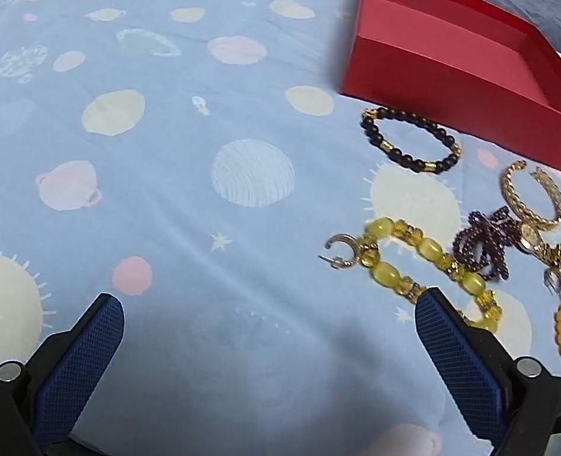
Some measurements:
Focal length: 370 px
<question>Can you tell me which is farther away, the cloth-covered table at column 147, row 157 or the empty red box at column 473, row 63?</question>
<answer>empty red box</answer>
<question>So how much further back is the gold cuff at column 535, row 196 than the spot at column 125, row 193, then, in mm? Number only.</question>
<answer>43</answer>
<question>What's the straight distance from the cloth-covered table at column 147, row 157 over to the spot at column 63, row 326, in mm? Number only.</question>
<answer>104</answer>
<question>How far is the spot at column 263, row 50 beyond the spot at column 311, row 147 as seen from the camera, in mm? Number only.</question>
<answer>55</answer>
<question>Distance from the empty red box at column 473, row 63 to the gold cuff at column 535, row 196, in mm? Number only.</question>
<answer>180</answer>
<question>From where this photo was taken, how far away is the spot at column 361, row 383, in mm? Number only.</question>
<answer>143</answer>
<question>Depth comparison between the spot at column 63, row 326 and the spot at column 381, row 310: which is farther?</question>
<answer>spot at column 381, row 310</answer>
